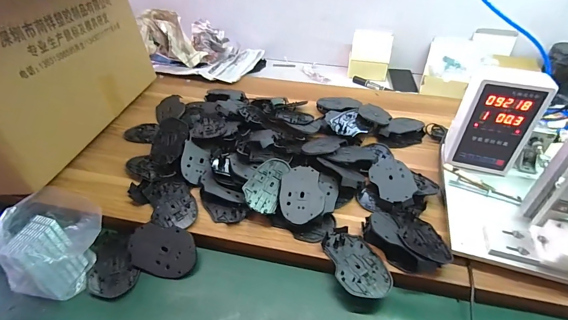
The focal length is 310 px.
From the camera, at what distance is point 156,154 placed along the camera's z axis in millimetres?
611

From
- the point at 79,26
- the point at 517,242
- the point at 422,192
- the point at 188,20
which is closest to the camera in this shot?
the point at 517,242

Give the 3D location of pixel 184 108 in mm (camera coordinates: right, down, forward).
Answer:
(-247, -128, 757)

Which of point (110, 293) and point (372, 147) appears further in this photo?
point (372, 147)

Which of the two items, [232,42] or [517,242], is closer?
[517,242]

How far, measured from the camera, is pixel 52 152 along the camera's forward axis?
63.7 cm

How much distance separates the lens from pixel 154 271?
46.4cm

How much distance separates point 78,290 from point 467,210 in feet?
2.008

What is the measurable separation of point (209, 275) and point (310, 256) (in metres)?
0.156

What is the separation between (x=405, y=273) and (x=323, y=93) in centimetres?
62.2

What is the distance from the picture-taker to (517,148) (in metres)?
0.529

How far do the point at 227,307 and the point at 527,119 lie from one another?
553mm

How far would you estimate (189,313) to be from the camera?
42.3cm

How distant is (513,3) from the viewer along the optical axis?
853mm

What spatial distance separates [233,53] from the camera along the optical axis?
3.579 feet

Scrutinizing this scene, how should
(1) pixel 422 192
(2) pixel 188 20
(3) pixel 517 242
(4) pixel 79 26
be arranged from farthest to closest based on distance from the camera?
1. (2) pixel 188 20
2. (4) pixel 79 26
3. (1) pixel 422 192
4. (3) pixel 517 242

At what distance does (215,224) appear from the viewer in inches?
20.07

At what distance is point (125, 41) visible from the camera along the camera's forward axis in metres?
0.744

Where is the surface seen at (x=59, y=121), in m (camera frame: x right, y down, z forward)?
(-0.452, -0.077, 0.617)

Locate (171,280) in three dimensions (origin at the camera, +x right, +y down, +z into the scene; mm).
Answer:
(-170, 180, 460)

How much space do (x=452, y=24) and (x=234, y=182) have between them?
84.9 cm

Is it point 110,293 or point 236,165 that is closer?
point 110,293

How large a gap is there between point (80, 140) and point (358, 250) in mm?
640
